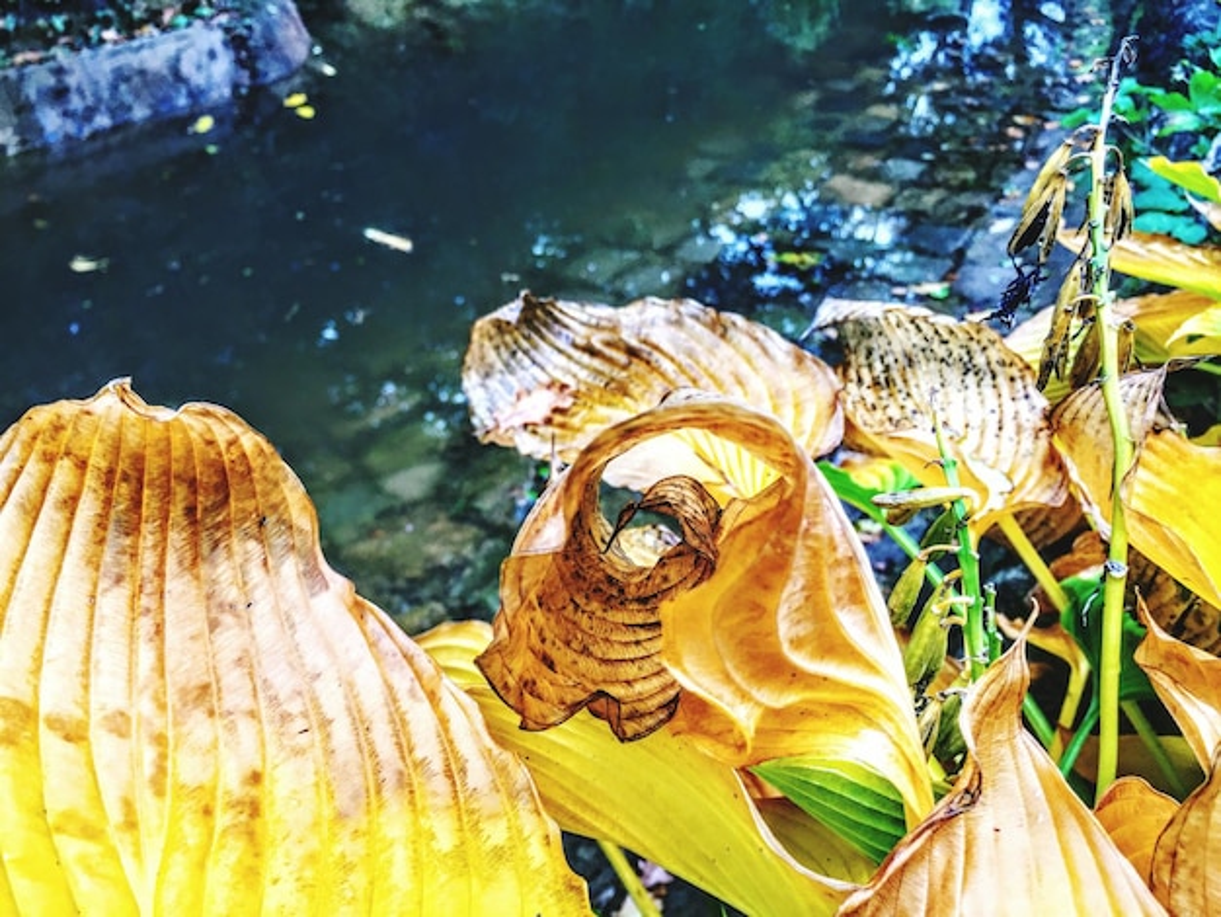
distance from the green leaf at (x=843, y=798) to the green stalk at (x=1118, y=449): 6.4in
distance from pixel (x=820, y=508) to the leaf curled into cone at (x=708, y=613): 2.2in
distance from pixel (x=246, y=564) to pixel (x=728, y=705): 6.7in
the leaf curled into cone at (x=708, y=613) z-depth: 20.8in
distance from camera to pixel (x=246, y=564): 20.1in
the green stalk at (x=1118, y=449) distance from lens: 22.1in
